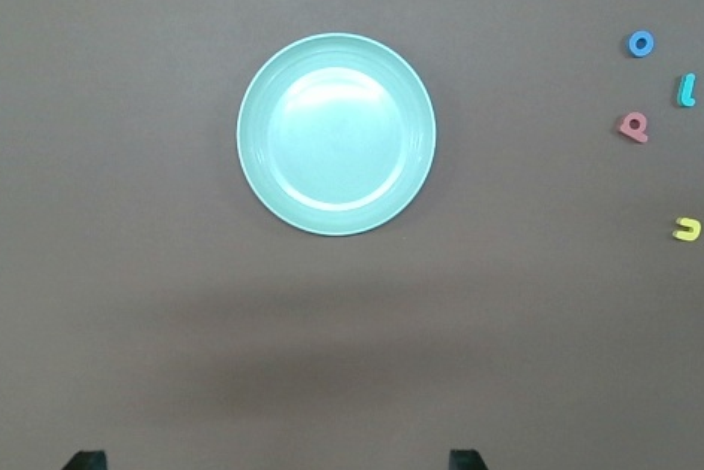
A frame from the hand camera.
Operator: Would a 0.08 m slot accommodate the blue plate @ [336, 114] widthwise?
Robot: No
Operator: Let me know the depth of the blue plate @ [336, 114].
Robot: 0.590 m
